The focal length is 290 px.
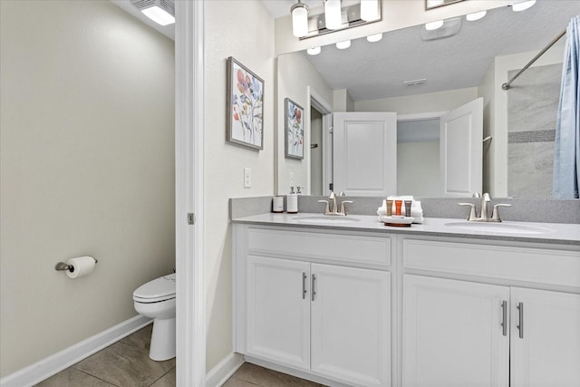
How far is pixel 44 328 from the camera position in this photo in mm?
1650

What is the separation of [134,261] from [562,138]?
2715mm

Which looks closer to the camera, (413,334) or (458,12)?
(413,334)

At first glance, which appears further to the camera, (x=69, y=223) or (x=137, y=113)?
(x=137, y=113)

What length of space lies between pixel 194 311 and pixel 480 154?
1.70 metres

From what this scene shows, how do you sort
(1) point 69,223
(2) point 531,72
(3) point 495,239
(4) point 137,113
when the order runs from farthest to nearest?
(4) point 137,113 → (1) point 69,223 → (2) point 531,72 → (3) point 495,239

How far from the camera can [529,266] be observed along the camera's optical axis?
1064 mm

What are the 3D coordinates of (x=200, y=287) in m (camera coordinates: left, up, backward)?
(0.43, -0.45, -1.42)

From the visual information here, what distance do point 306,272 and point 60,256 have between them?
1469 mm

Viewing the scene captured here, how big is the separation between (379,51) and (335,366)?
1.80 metres

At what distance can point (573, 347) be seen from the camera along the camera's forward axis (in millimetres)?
1018

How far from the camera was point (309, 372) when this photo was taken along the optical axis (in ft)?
4.85

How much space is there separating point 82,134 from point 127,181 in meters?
0.42

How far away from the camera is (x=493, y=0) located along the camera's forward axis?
61.6 inches

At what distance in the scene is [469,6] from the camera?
1.61 meters

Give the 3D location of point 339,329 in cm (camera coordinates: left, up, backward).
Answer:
(-23, -64, -140)

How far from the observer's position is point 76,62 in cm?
183

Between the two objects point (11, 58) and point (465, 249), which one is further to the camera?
point (11, 58)

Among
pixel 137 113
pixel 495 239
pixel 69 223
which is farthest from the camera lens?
pixel 137 113

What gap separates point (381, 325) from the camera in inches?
51.6

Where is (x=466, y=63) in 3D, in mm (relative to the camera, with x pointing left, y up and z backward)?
(-995, 731, -1664)

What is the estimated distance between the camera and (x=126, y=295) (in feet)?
6.98

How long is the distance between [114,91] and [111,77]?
89 millimetres
